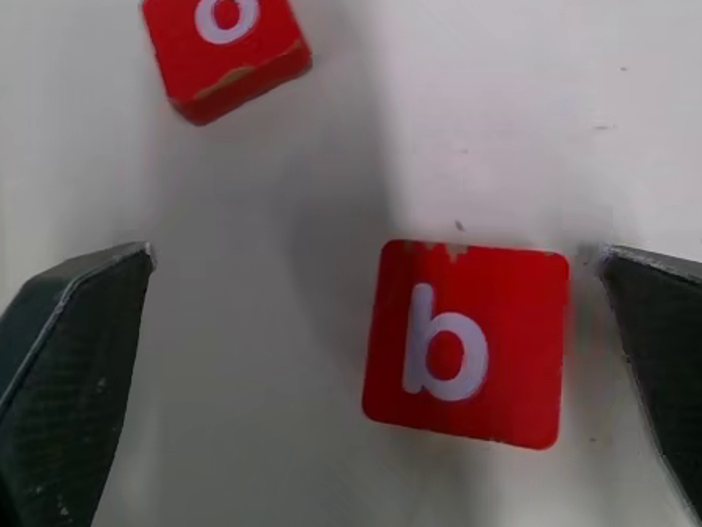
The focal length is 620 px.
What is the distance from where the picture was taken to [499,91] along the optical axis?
12.5cm

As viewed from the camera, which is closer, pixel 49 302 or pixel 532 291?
pixel 49 302

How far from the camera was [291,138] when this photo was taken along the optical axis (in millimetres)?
129

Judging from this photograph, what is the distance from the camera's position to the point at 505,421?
0.324 feet

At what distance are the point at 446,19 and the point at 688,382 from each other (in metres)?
0.086

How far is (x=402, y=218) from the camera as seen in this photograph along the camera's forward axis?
0.121m

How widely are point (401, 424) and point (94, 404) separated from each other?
0.160ft

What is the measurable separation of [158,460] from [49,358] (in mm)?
57

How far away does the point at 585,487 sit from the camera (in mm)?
105

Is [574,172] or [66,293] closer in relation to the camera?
[66,293]

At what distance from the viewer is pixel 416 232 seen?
0.120 m

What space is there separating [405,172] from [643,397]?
0.058 m

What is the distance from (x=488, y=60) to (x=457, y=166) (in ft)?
0.080

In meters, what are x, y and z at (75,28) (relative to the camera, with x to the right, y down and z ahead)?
(-0.069, -0.059, 0.146)

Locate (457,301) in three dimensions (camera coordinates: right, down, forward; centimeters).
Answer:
(1.7, 0.6, 10.3)

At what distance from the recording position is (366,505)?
11.0 cm

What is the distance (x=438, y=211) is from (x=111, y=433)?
7.1cm

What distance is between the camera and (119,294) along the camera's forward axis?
8.5 centimetres

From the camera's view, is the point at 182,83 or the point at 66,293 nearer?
the point at 66,293

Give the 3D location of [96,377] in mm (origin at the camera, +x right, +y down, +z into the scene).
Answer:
(-32, 14, 76)

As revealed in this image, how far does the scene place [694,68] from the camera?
0.120m
